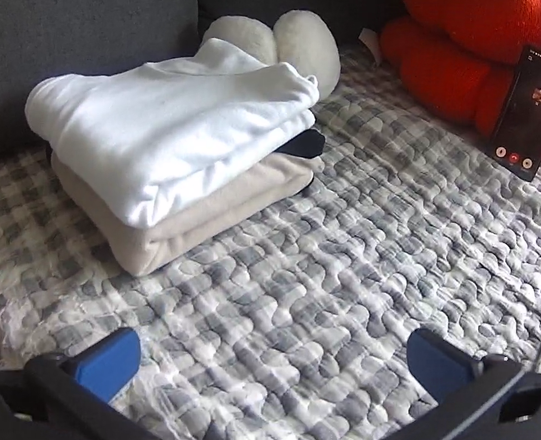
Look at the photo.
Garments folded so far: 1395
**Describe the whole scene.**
A white folded garment lies on top of a beige one on a grey and white checked cover. Behind them are a fluffy cream-coloured object and a dark grey backrest, with a bright red-orange soft object and a phone at the right. Two gripper fingers with blue pads reach in from the bottom corners.

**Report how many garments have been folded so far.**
So far, 1395 garments have been folded.

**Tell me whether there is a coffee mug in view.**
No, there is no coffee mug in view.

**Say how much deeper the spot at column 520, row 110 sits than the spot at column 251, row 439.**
~212 millimetres.

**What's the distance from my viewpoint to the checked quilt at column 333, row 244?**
~338 millimetres.

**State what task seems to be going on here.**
Clothes seem to be getting folded and stacked in a pile.

